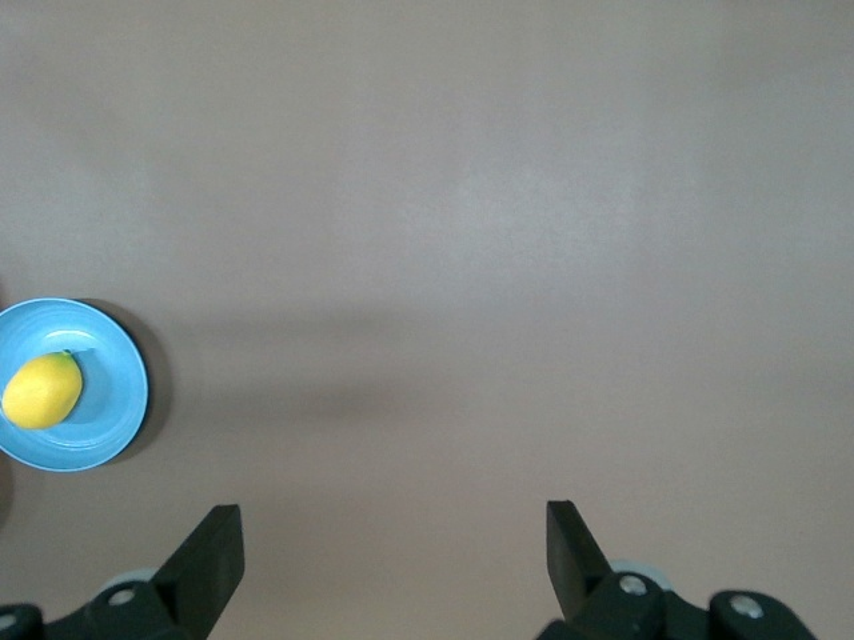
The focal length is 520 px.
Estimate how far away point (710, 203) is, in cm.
56.8
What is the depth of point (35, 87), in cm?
56.0
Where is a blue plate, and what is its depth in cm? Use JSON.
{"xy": [114, 387], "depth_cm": 58.7}
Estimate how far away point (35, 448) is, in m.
0.586
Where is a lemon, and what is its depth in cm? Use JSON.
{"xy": [40, 390], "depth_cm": 52.9}
